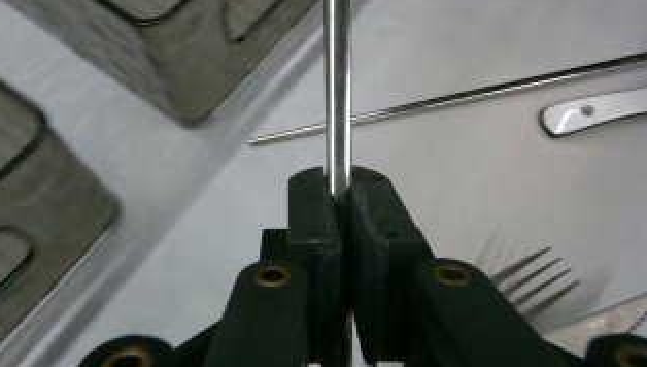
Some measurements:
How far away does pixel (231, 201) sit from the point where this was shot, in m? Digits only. 0.21
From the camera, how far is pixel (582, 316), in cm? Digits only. 20
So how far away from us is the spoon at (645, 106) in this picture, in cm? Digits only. 23
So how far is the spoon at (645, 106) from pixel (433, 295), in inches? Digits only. 9
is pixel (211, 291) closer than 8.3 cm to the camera no
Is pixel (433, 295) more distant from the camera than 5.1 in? no
